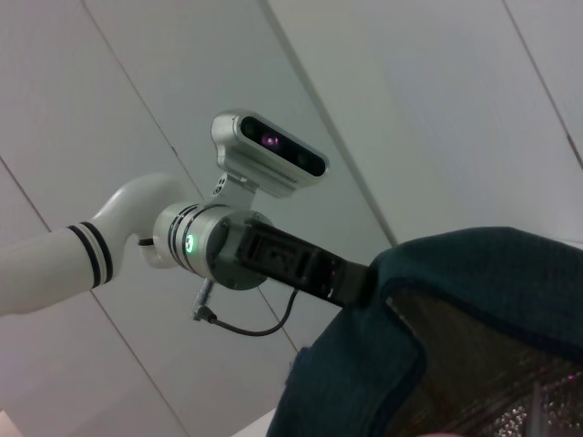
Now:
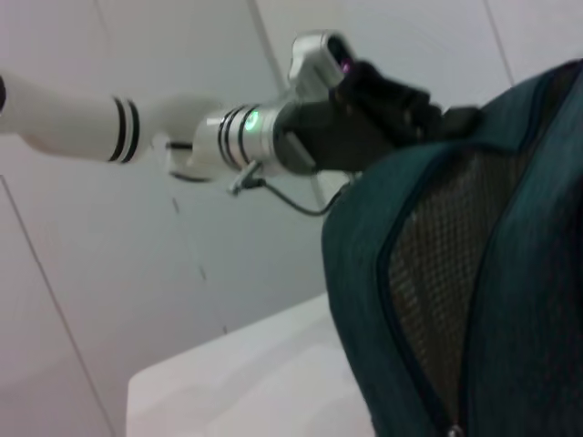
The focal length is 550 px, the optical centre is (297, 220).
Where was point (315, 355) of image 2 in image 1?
out of view
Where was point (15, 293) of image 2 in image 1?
[87, 336]
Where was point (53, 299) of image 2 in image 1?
[123, 336]
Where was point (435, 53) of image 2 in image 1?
[462, 63]
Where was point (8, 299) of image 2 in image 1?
[81, 342]
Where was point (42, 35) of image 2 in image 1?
[55, 81]
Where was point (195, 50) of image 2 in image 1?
[209, 62]
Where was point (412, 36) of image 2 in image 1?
[432, 43]
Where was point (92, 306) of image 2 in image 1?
[160, 336]
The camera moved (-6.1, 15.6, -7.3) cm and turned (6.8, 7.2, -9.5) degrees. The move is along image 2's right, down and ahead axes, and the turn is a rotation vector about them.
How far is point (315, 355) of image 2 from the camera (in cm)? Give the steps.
Same point in image 1: out of view, so can't triangulate
Depth by eye ≈ 57.7 cm
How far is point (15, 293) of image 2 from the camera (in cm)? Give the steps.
Same point in image 1: (87, 336)
Lens distortion: small
Corrected for the turn = (87, 336) rotated by (-6.8, -7.2, 9.5) degrees = (-28, 369)
Disparity in y = 369 - 293 = 76 px
Pixels from centre = 369 - 220 = 149 px
Depth = (focal length * move down - pixels from centre * move ahead) / disparity = (550 * 15.6 - 149 * (-7.3)) / 76 = (8580 - (-1087.7)) / 76 = 9667.7 / 76 = 127.2 cm
